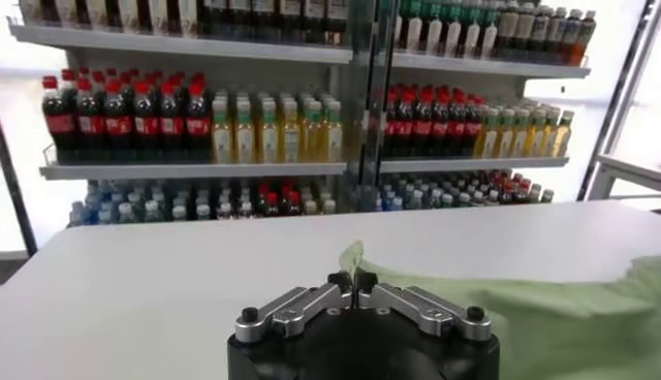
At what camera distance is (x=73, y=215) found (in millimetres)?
1039

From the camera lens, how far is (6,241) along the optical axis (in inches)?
62.24

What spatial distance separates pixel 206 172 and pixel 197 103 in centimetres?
20.6

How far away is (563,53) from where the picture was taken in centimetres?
129.5

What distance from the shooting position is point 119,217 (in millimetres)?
1092

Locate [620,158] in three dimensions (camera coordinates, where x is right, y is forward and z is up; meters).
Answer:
(1.063, 1.239, 0.136)

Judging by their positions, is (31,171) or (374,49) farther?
(31,171)

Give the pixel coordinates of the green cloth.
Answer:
(354, 258)

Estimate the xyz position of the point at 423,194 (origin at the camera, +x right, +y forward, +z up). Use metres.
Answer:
(0.367, 1.342, 0.004)

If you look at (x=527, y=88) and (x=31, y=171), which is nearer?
(x=31, y=171)

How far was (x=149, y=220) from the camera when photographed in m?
1.074

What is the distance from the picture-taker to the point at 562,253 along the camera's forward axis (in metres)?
0.564

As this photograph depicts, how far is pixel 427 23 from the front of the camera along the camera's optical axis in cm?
112.9

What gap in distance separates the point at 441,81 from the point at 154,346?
58.90 inches

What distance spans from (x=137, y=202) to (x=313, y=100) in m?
0.658

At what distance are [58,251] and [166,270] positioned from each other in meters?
0.163

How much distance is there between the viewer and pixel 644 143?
2.267 metres

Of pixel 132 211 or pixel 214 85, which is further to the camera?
pixel 214 85
